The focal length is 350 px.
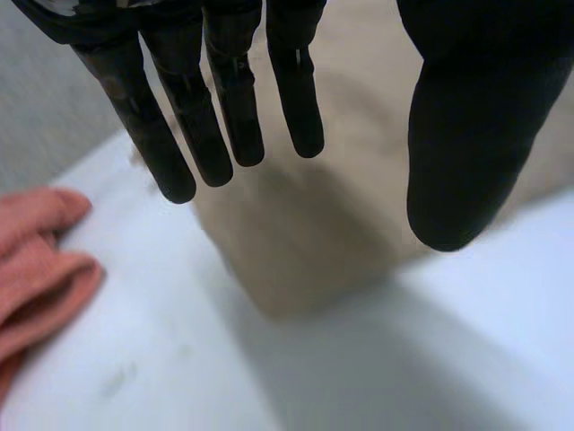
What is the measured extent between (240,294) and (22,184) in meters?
0.622

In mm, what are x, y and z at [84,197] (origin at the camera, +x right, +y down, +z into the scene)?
(-246, -25, 423)

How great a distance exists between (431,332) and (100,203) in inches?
16.53

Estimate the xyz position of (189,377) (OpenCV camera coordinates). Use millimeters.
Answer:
(-54, 87, 191)

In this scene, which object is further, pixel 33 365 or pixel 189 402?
pixel 33 365

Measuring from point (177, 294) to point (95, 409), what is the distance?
0.081 meters

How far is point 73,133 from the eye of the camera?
0.643 m

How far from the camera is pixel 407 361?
0.480 ft

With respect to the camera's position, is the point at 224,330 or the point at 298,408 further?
the point at 224,330

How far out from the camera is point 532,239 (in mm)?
160

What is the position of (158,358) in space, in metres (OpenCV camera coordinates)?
(-0.078, 0.085, 0.212)

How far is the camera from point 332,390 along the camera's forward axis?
0.152 meters

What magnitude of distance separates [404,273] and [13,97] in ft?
2.278

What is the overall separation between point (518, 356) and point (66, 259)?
1.071 ft

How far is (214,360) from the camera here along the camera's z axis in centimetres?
19.1

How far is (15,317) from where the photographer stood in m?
0.282

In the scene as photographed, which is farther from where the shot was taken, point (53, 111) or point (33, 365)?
point (53, 111)

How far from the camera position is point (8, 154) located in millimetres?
605

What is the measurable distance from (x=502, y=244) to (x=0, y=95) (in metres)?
0.734

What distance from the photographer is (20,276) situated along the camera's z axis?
0.983ft

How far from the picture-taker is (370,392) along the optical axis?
14.4 cm

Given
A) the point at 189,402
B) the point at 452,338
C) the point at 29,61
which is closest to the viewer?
the point at 452,338

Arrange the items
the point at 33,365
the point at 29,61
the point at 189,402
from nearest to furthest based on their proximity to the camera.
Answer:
the point at 189,402 → the point at 33,365 → the point at 29,61
